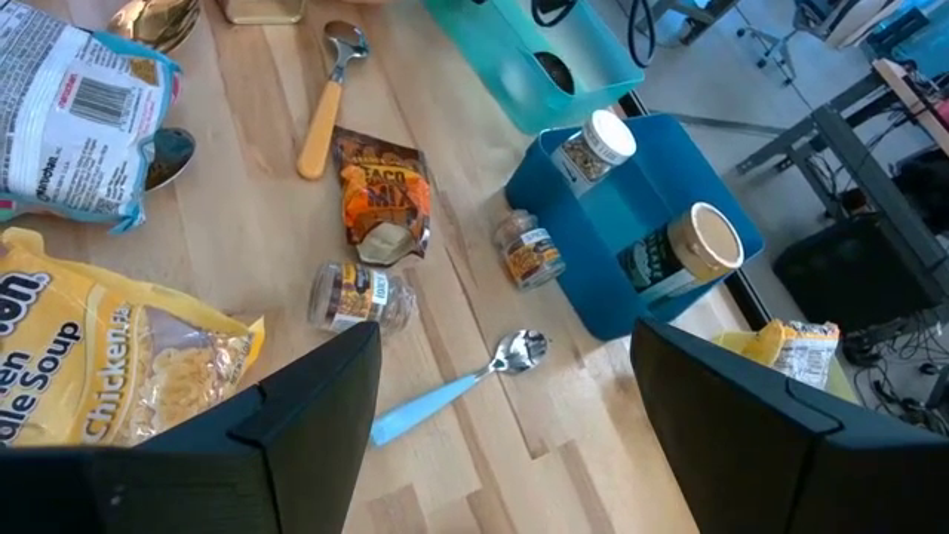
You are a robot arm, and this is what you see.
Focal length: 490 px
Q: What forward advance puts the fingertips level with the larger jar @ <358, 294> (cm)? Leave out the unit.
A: 15.8
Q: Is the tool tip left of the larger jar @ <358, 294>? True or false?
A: false
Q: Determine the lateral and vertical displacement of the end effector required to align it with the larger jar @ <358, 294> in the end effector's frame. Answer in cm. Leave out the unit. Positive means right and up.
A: (-7.7, -5.9)
